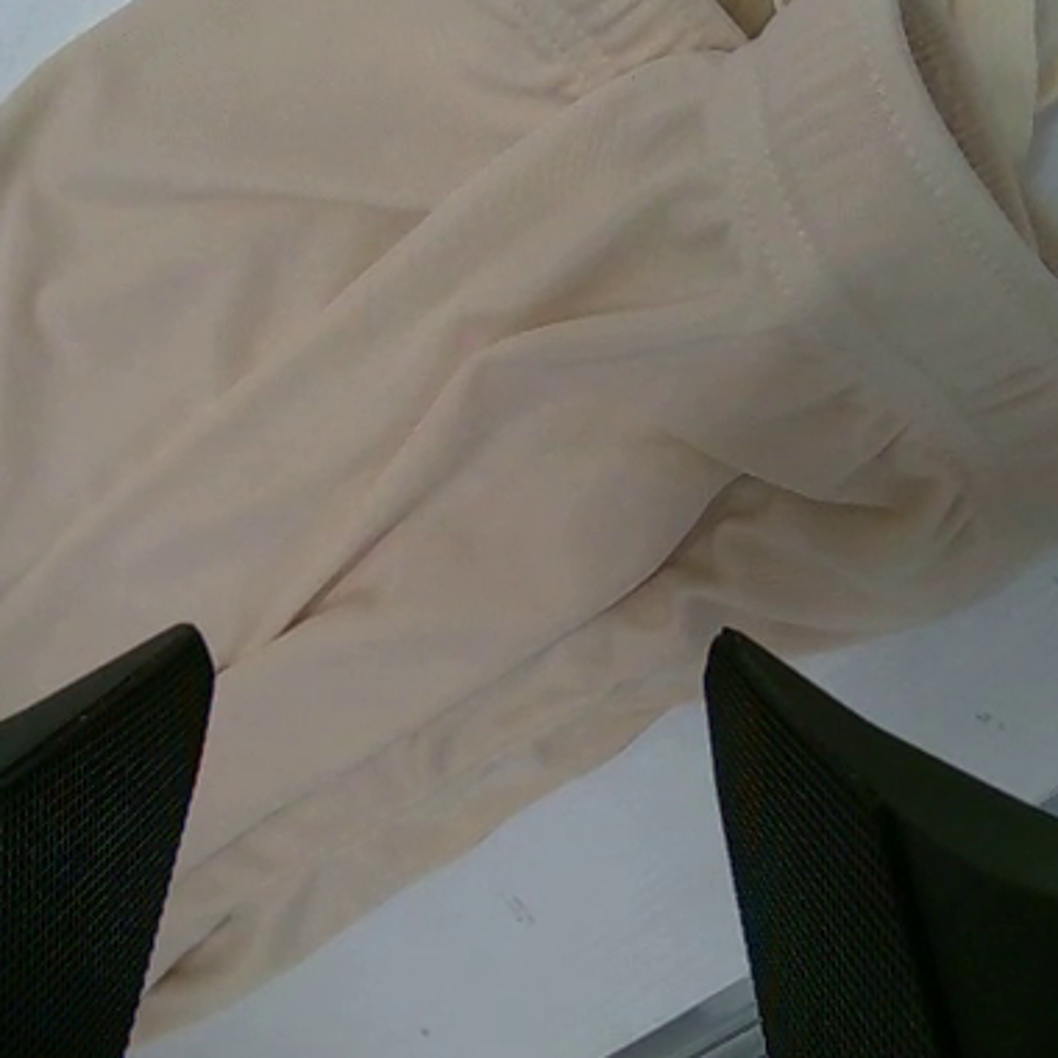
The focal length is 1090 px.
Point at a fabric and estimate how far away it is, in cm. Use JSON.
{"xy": [463, 313], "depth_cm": 24.5}
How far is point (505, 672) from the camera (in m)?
0.287
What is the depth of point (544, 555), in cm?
26.0
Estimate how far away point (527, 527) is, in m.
0.259
